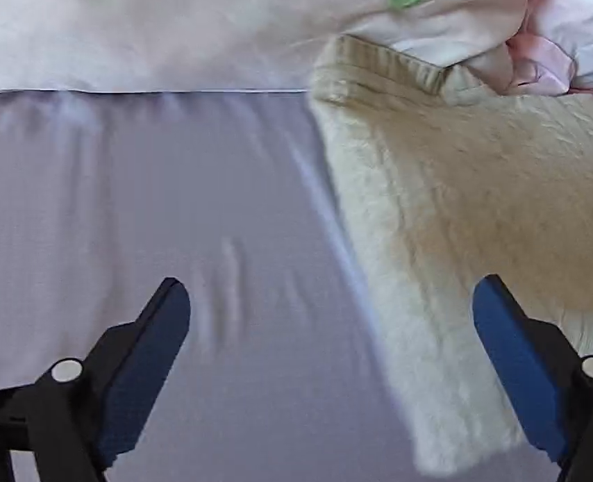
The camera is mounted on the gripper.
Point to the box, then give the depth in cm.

The camera can't see the box from here.

